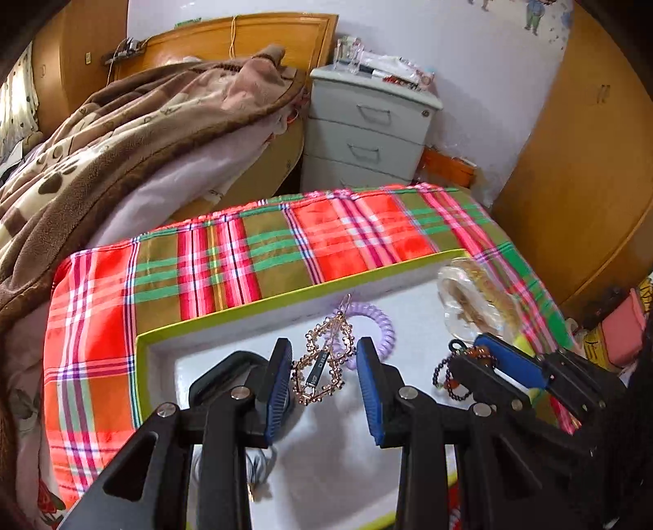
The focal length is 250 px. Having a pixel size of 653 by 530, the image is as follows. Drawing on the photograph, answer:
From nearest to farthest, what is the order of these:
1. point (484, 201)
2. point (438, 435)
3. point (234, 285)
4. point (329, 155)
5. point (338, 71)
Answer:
point (438, 435) < point (234, 285) < point (338, 71) < point (329, 155) < point (484, 201)

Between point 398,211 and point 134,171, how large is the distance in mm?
387

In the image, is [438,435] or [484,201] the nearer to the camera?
[438,435]

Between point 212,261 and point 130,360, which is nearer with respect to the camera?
point 130,360

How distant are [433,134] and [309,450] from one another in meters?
1.111

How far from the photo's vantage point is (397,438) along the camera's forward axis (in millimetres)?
65

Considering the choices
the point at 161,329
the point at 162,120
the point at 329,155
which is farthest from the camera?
the point at 329,155

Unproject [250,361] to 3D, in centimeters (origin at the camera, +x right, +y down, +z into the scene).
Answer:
(-4.4, 5.0, 14.4)

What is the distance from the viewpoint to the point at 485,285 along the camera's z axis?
166 millimetres

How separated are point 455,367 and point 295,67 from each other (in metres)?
0.922

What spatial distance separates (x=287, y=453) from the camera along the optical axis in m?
0.125

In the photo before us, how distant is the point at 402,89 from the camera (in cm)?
55.3

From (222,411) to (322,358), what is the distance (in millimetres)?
64

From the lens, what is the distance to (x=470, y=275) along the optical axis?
0.169m

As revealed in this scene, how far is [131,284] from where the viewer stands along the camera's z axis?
0.167 metres

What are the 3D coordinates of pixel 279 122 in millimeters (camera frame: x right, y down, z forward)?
(-125, -457, 616)

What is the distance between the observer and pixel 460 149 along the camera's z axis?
0.937 meters

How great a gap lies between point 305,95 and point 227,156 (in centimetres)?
44.1

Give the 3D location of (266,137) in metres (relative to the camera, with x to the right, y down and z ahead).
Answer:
(-0.137, -0.349, 0.529)

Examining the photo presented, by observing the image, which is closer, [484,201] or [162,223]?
[162,223]

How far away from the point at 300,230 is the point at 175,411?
0.191 metres

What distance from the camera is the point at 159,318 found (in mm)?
162

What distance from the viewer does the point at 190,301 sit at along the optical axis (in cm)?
17.6
